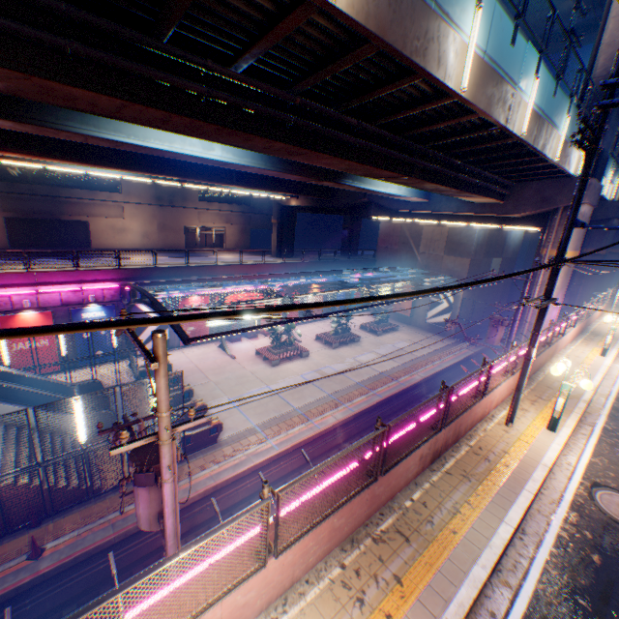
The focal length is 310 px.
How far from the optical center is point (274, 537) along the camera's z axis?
15.7 feet

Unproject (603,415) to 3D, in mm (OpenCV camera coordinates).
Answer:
(10663, 3847, 11242)

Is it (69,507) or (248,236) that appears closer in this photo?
(69,507)

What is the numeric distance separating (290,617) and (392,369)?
23.0 m

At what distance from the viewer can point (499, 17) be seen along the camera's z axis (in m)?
8.65

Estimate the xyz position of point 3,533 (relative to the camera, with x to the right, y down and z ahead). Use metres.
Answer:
(-10.92, 7.99, 11.04)

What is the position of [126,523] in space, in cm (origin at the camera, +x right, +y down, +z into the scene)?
(-708, 827, 1195)

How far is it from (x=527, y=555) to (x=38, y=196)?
4688 centimetres

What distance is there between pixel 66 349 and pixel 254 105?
18.1 meters

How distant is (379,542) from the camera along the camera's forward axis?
5.89 meters

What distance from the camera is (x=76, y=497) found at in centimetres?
1232

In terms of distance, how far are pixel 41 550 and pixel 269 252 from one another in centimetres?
4377

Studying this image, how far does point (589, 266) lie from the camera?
28.8m

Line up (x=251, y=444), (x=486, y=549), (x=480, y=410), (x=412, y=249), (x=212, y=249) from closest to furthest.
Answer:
(x=486, y=549), (x=480, y=410), (x=251, y=444), (x=412, y=249), (x=212, y=249)

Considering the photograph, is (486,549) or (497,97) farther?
(497,97)

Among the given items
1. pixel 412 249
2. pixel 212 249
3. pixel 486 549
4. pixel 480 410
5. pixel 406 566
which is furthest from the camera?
pixel 212 249

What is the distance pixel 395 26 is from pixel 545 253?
1888 cm

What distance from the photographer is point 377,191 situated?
67.3 ft

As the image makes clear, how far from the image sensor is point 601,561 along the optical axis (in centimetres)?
609

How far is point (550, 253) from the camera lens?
19.6 metres

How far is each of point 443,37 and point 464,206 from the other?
56.9 ft

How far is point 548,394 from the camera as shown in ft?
39.4
